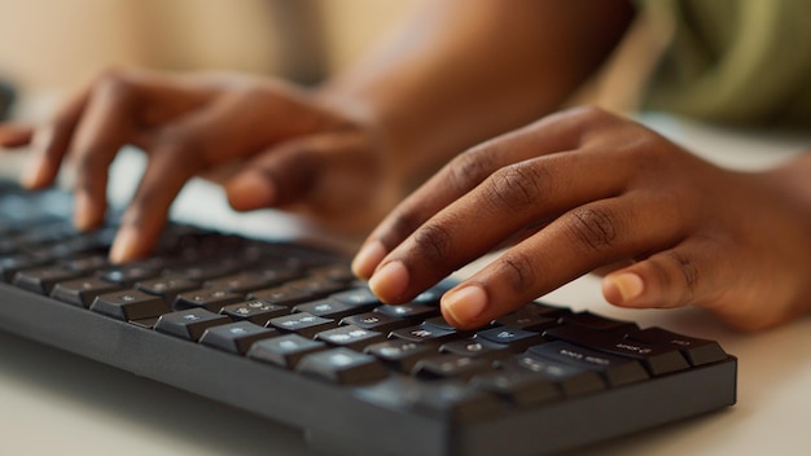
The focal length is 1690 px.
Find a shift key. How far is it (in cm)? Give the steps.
Position in the image: (622, 347)
Edge pixels: (547, 329), (688, 365)
Apparent size = sqrt((688 - 547)^2 + (365 - 329)^2) = 146 px
Physical size ≈ 4.0 cm
Depth = focal length * physical size / apparent size = 1690 * 4.0 / 146 = 46.3 cm
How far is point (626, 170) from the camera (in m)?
0.539
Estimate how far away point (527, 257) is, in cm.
49.7
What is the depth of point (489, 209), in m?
0.520
